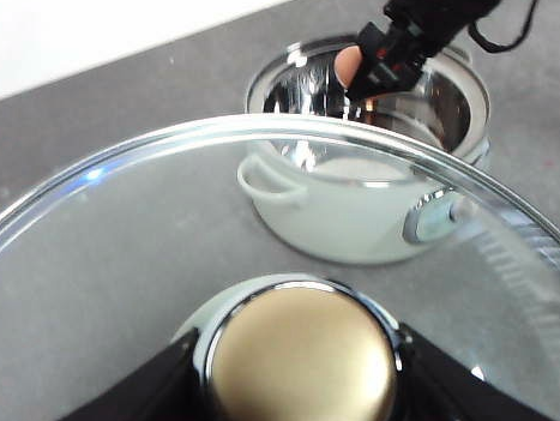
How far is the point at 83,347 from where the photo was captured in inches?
19.18

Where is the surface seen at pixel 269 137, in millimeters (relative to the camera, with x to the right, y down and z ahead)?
(-4, -28, 212)

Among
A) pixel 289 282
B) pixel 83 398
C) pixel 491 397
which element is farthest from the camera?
pixel 83 398

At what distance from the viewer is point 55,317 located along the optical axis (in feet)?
1.621

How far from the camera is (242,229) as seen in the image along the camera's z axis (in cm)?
56.5

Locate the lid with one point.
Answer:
(86, 269)

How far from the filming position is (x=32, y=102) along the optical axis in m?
0.782

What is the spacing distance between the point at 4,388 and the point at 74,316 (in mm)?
80

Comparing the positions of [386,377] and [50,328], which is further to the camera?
[50,328]

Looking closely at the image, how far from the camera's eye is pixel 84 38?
2.643ft

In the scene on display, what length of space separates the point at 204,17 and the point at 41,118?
30.1 cm

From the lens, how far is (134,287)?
1.727 ft

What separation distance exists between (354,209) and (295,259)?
0.103 meters

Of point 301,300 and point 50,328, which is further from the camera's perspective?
point 50,328

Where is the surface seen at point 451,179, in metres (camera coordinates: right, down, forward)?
(0.062, -0.011, 0.196)

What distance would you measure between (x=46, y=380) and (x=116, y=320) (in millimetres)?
76

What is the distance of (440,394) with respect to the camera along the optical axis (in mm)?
93

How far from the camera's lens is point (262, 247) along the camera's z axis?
1.830 feet
